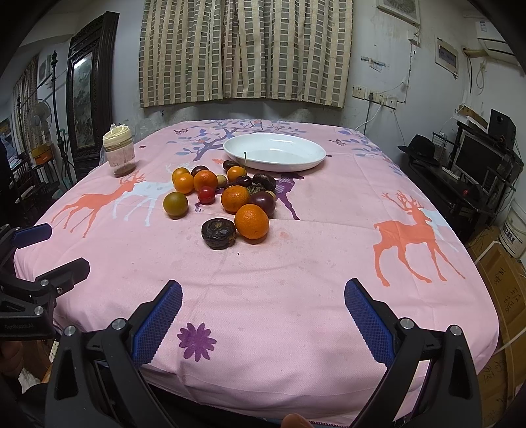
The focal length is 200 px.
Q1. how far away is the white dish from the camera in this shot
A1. Estimated at 52.0 centimetres.

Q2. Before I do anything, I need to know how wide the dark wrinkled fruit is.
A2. Something like 4.4 centimetres.

